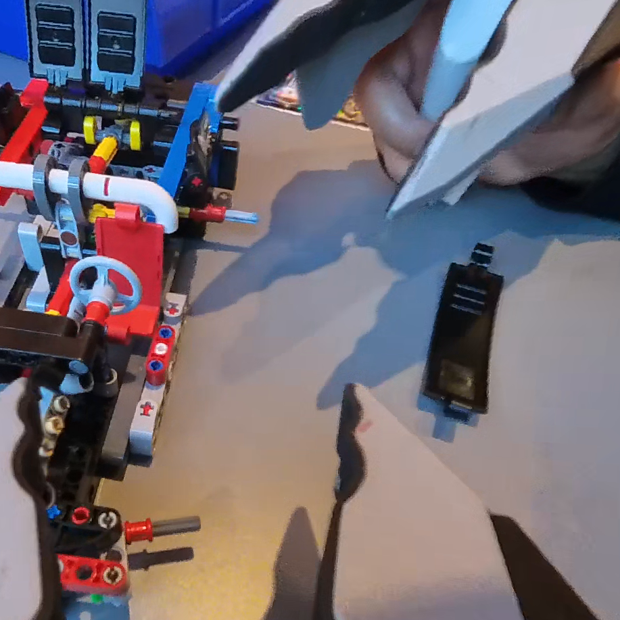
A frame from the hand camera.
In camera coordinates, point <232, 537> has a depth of 7 inches.
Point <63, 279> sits 8 inches from the camera.
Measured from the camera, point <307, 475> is 8 inches away.
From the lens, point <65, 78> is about 9 inches away.
